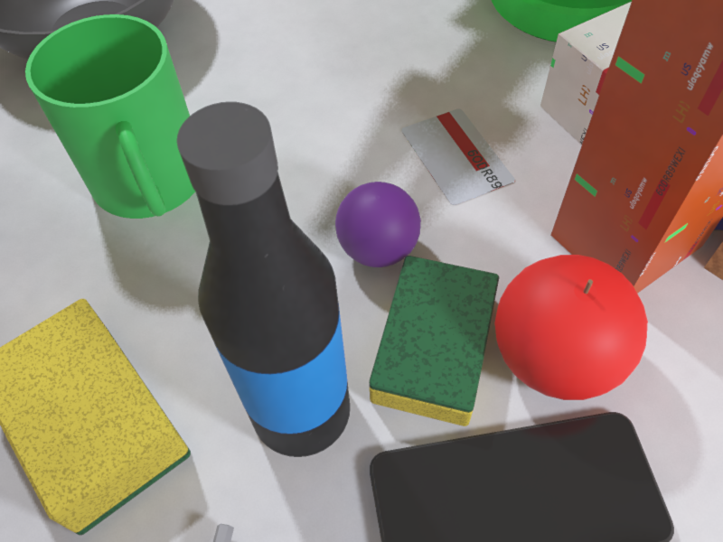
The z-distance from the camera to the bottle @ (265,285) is 0.255 m.
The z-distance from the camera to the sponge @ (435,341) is 0.397 m.
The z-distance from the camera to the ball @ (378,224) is 0.417 m.
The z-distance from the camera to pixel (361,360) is 0.423 m.
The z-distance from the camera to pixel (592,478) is 0.370 m.
